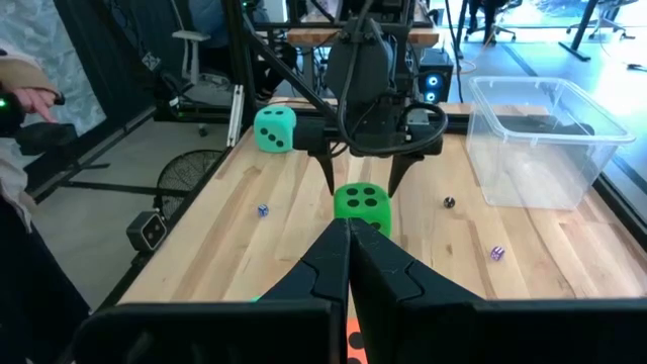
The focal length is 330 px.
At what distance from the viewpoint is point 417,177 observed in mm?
641

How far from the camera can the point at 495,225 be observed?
52.6 cm

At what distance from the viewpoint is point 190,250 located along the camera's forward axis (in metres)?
0.507

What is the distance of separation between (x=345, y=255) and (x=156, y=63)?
36.27 inches

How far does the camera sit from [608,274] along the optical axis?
0.442 meters

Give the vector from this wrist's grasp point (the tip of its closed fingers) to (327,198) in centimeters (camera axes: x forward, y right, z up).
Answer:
(49.1, -0.1, -1.9)

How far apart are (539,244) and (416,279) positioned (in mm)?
531

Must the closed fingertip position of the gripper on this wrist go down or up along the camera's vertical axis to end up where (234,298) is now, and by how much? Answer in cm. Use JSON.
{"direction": "down", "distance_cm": 14.3}

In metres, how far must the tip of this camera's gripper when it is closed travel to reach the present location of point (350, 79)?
0.241

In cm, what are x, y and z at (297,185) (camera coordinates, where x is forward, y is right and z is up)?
(63.5, -4.7, -1.4)

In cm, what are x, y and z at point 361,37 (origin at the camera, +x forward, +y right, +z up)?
(30.2, 3.6, 12.9)

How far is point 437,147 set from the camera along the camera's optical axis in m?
0.406

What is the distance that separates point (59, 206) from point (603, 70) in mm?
4639

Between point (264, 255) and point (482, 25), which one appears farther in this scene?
point (482, 25)

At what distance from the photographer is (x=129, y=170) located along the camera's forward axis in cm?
221.0

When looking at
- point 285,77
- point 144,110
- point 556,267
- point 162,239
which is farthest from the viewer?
point 144,110

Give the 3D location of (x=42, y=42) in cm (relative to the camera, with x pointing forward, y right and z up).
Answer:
(201.6, -173.5, 83.9)

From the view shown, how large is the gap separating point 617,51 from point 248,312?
16.532 feet

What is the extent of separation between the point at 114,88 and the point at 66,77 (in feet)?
1.270

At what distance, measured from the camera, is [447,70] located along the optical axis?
7.368ft

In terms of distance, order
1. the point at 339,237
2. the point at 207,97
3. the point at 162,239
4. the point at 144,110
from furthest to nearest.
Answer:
the point at 144,110 → the point at 207,97 → the point at 162,239 → the point at 339,237

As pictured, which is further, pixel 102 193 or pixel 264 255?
pixel 102 193

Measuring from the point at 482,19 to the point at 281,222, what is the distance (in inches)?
166.14

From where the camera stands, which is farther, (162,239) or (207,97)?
(207,97)

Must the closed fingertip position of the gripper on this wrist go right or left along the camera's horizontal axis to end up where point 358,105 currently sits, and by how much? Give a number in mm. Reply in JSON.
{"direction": "right", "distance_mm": 30}

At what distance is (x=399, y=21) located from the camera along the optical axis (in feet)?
1.155

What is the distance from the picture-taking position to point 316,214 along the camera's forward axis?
1.856 ft
